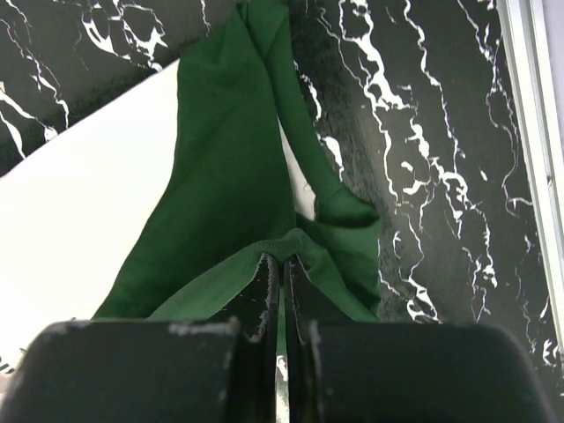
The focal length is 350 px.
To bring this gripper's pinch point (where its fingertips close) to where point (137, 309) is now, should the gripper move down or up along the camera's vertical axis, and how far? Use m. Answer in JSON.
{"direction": "down", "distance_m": 0.064}

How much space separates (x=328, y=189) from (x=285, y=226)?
0.162 ft

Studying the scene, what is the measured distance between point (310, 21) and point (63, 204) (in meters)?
0.249

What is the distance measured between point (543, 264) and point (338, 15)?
299 mm

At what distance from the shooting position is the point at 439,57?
0.264 meters

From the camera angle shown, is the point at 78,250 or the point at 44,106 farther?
the point at 78,250

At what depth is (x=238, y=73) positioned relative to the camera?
0.826 ft

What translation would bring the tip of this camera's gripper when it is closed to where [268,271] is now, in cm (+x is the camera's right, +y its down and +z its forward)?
(-0.4, 0.0, -3.2)

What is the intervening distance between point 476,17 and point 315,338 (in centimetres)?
30.6

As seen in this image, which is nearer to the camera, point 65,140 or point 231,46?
point 231,46

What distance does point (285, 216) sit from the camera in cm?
29.8

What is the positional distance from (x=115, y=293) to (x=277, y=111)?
0.709ft

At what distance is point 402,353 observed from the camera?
0.106ft

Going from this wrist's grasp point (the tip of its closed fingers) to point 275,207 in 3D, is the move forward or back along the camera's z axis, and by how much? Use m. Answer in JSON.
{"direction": "forward", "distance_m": 0.148}

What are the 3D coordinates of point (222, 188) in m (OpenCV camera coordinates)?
(-0.052, -0.022, 0.285)

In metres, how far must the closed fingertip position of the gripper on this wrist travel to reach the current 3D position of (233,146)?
0.149

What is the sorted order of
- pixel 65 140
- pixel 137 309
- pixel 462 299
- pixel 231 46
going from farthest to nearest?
pixel 462 299
pixel 137 309
pixel 65 140
pixel 231 46

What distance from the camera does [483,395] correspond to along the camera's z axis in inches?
1.18

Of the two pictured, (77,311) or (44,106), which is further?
(77,311)

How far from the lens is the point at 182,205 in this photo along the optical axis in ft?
0.945

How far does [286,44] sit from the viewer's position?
0.820 feet

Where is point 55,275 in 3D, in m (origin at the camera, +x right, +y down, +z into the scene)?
(-0.210, 0.055, 0.311)

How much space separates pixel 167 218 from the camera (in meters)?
0.291

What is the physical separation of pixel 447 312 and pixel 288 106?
25.5 centimetres

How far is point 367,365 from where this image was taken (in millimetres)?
32

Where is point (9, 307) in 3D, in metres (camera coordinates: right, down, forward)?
(-0.259, 0.086, 0.320)

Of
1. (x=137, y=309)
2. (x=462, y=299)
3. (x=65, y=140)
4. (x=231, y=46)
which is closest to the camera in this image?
(x=231, y=46)
